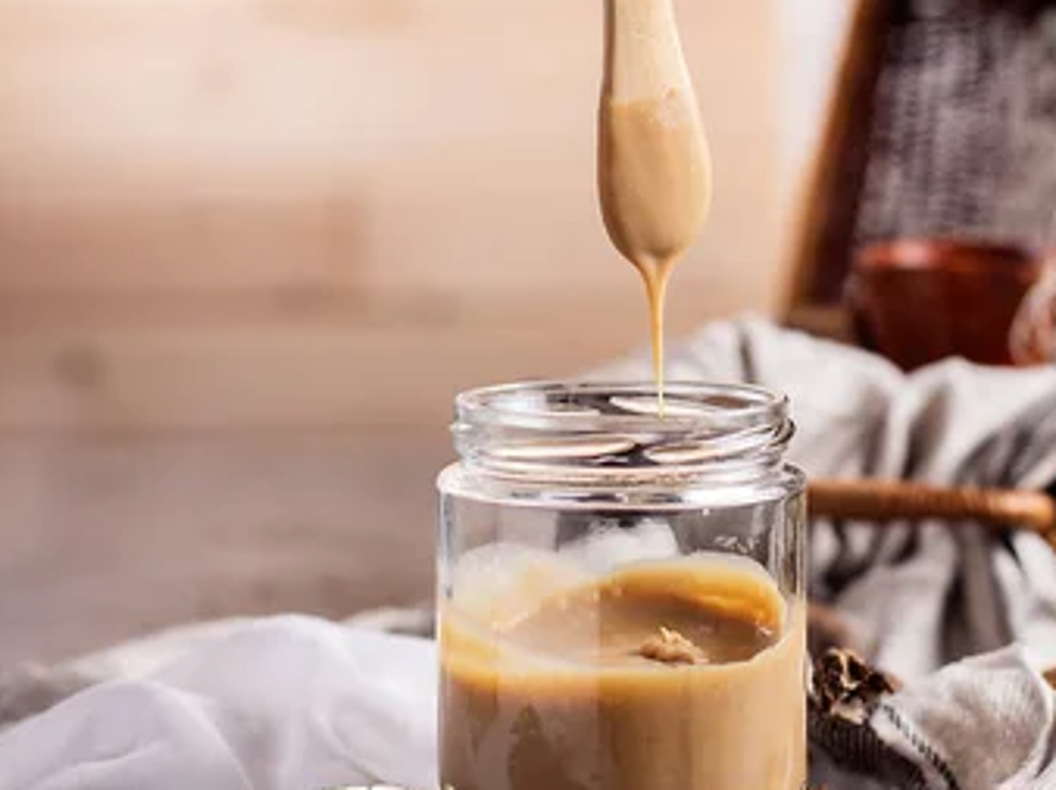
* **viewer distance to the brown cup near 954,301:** 45.6 inches
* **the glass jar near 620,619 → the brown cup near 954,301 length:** 16.5 inches
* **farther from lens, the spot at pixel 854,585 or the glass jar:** the spot at pixel 854,585
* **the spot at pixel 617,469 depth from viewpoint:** 29.7 inches
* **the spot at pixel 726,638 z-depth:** 29.8 inches
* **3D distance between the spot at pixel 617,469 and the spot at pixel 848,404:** 11.2 inches
